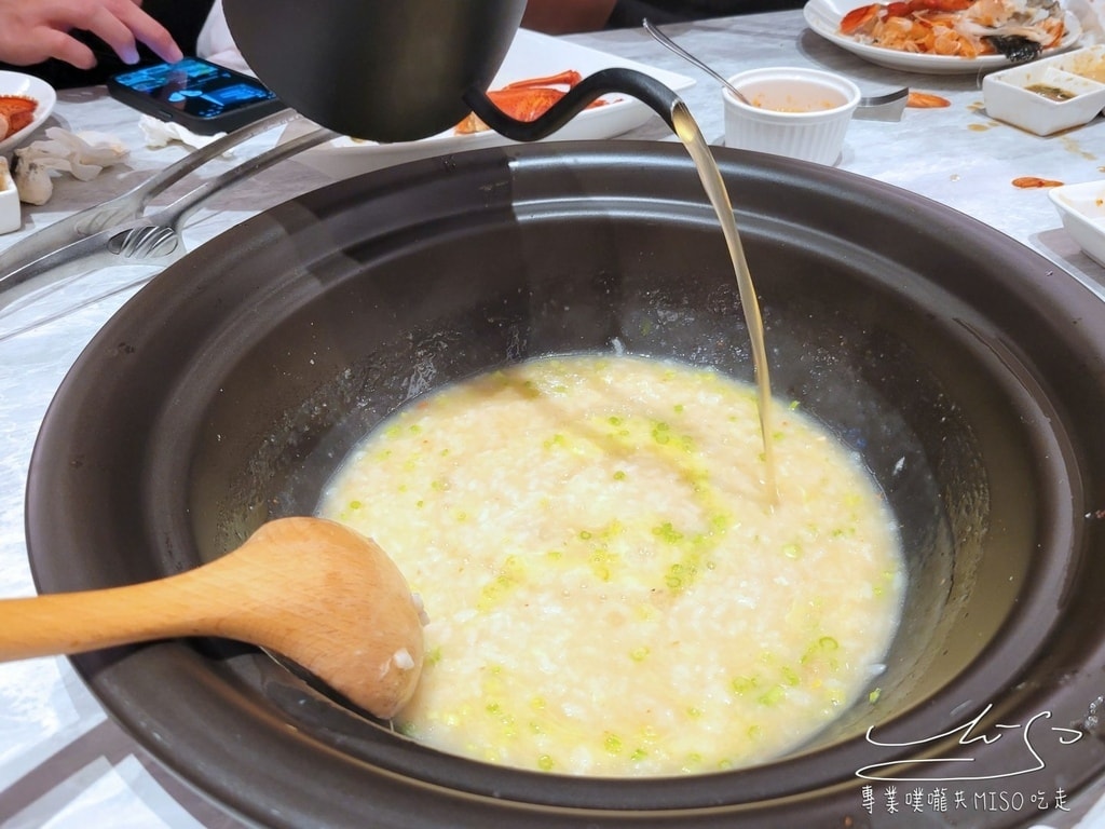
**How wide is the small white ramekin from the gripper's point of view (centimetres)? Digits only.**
7.6

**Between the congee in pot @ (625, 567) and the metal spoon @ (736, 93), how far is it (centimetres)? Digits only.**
33.8

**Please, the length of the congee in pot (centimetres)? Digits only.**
26.7

